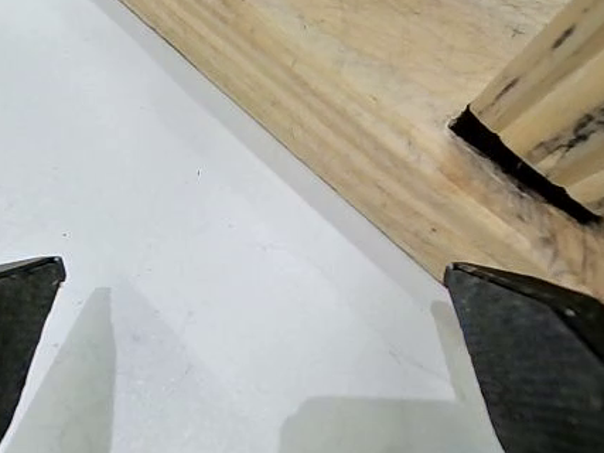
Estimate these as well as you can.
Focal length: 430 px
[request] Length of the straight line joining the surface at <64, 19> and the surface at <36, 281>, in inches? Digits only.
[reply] 5.1
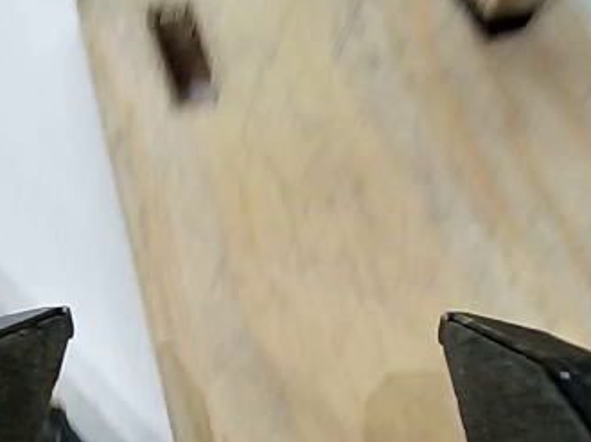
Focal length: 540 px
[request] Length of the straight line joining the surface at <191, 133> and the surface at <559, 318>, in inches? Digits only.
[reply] 4.0
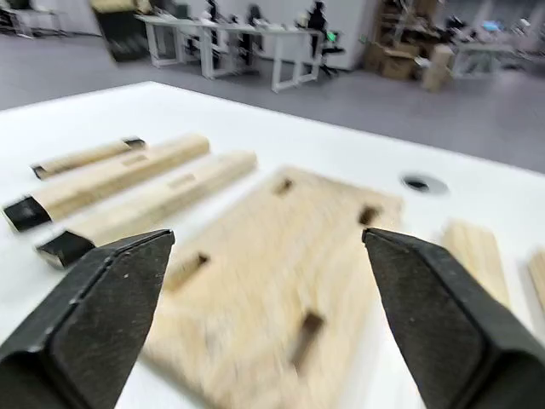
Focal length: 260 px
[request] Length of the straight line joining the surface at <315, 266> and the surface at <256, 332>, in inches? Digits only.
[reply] 2.5
